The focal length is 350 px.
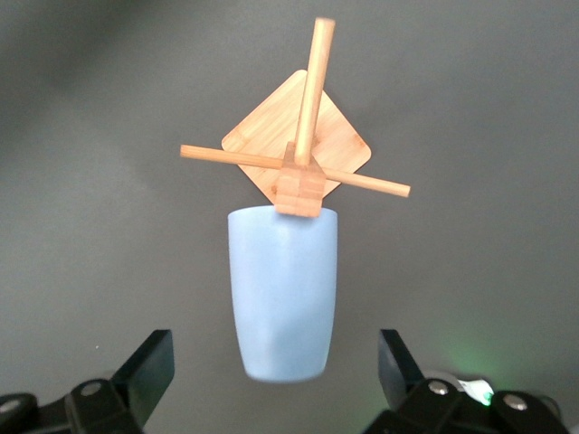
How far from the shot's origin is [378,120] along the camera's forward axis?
1.647 feet

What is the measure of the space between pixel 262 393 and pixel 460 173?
1.626ft

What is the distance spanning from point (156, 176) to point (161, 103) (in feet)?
0.349

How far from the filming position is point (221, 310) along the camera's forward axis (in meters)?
0.577

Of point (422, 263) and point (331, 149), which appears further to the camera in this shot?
point (422, 263)

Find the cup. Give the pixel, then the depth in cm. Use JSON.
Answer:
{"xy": [282, 293], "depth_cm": 21.2}

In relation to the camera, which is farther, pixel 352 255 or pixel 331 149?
pixel 352 255

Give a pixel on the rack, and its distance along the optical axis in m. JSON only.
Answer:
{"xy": [298, 154], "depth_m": 0.205}

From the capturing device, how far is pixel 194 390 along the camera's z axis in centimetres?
61.6

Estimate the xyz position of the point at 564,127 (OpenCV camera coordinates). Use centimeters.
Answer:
(39.6, -13.2, 50.4)

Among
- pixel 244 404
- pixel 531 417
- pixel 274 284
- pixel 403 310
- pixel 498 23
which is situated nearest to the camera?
pixel 531 417

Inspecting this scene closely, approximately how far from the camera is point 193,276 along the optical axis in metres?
0.563

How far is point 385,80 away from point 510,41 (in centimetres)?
17.6

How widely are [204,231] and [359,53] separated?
1.129 ft

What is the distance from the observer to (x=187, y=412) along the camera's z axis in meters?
0.628

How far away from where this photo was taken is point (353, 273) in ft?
1.839

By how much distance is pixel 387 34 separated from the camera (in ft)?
1.555

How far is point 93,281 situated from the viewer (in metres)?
0.566

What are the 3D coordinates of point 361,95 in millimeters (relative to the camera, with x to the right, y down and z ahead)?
(98, -174, 494)
